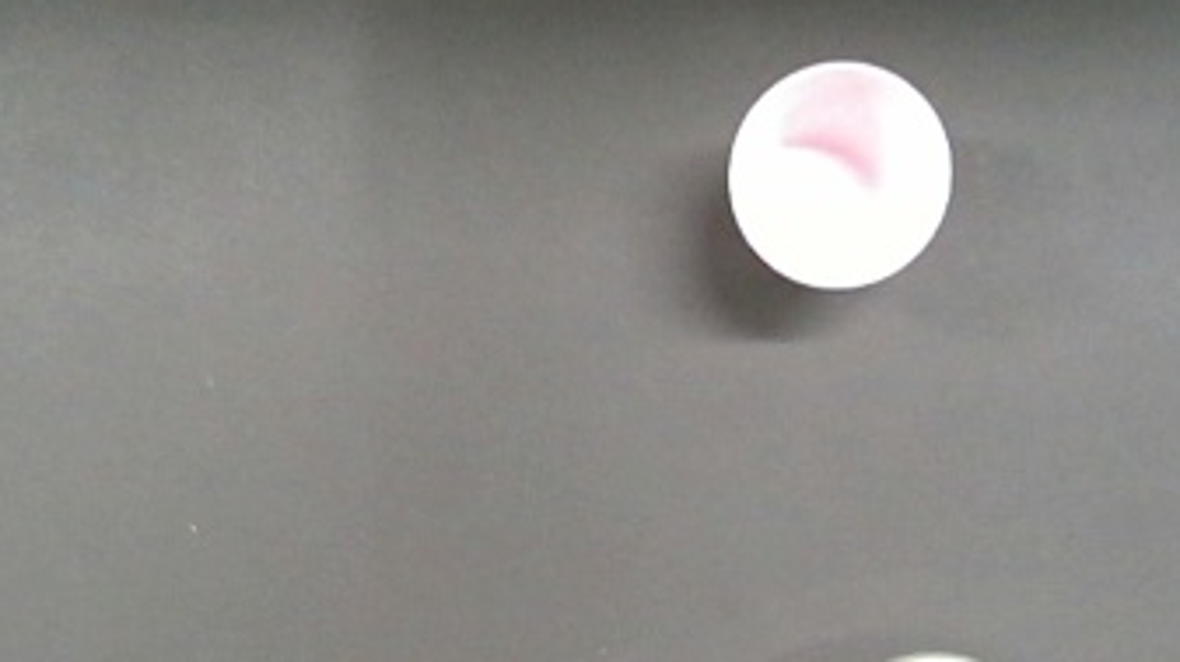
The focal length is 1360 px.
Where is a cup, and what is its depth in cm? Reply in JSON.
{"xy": [835, 173], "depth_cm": 51.9}
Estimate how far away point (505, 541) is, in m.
0.57
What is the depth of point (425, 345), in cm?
56.0
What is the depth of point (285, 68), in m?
0.55
